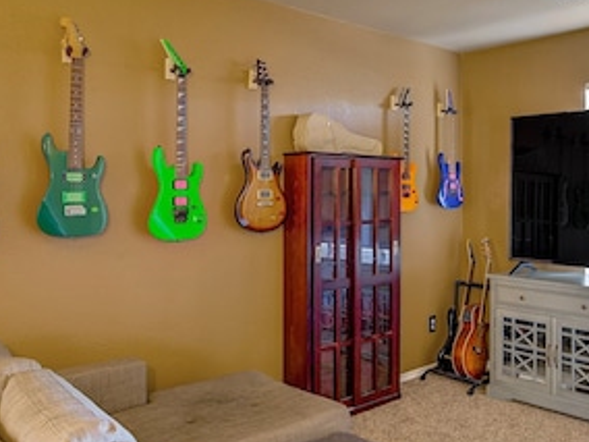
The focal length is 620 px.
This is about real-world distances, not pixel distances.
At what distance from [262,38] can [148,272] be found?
1.46 m

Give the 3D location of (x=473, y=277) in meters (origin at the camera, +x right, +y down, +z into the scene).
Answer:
(1.40, 0.43, 4.74)

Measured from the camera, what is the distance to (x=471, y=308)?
4.33m

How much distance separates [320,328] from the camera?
12.0ft

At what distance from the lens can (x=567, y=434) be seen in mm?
3409

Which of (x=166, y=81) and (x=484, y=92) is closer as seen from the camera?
(x=166, y=81)

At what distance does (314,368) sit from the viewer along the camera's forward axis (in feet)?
11.8

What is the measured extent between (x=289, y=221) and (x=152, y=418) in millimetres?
1407

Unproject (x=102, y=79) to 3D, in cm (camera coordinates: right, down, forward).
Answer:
(-89, -67, 297)

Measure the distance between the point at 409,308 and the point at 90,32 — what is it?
2.80m

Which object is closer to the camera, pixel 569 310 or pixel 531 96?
pixel 569 310

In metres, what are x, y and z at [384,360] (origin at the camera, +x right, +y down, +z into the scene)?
(0.59, 0.88, 3.97)

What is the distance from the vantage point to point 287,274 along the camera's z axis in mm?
3694

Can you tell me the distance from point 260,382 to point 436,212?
217cm

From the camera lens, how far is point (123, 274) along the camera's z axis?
308cm

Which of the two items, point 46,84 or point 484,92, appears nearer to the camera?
point 46,84

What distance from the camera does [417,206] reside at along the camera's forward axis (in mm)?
4449

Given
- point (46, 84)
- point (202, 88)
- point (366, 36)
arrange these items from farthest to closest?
point (366, 36) > point (202, 88) > point (46, 84)

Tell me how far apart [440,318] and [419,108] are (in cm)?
159

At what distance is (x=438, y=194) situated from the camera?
4.58 m

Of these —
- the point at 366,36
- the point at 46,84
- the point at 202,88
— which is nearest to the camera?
the point at 46,84

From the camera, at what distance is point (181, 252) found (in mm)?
3288

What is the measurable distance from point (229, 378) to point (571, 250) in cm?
226
